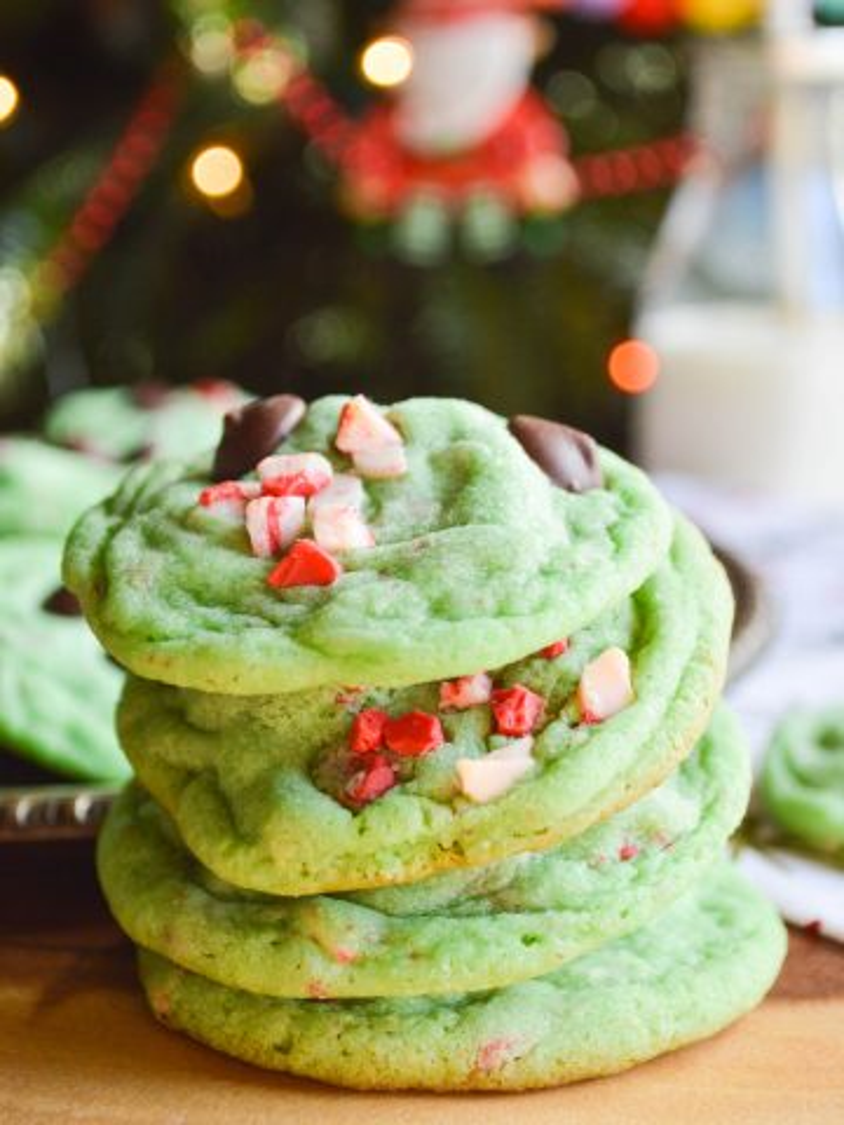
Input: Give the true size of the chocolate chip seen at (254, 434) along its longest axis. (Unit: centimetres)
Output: 1.4cm
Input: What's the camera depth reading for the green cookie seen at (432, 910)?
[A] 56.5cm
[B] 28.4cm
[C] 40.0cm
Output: B
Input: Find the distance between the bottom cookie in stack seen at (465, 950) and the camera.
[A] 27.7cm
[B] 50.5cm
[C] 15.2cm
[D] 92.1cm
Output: A
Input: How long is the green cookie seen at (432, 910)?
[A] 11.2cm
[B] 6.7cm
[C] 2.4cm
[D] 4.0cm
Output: B
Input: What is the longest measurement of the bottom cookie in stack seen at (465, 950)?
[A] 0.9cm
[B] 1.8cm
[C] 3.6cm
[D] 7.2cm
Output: D
